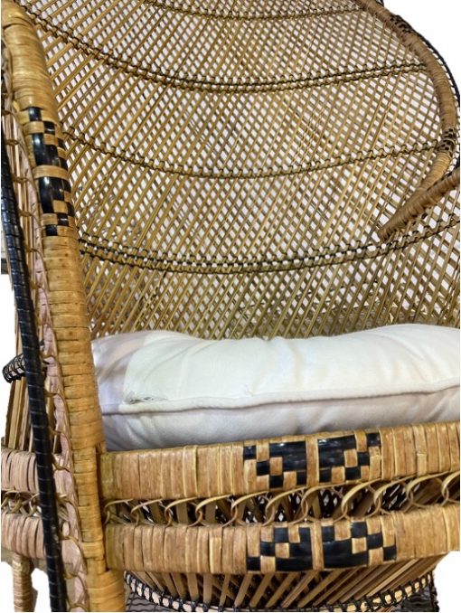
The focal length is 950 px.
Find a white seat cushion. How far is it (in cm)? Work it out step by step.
Pixel: (272, 383)
Edge pixels: (101, 394), (456, 372)
Apparent size = √((456 - 101)² + (394 - 372)²) = 356 px
Physical size ≈ 42.0 cm
Distance = focal length × physical size / apparent size = 950 × 42.0 / 356 = 112.1 cm
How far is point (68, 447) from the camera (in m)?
1.084
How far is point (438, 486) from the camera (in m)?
1.123
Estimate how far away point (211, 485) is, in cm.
106.9
